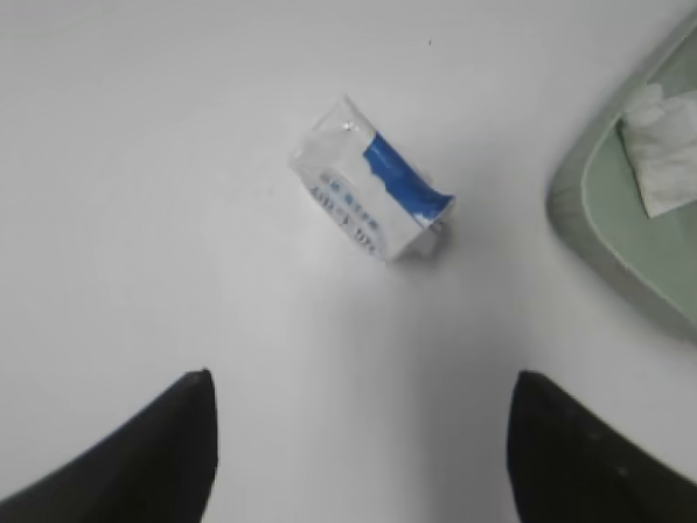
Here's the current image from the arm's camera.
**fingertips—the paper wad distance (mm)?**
264 millimetres

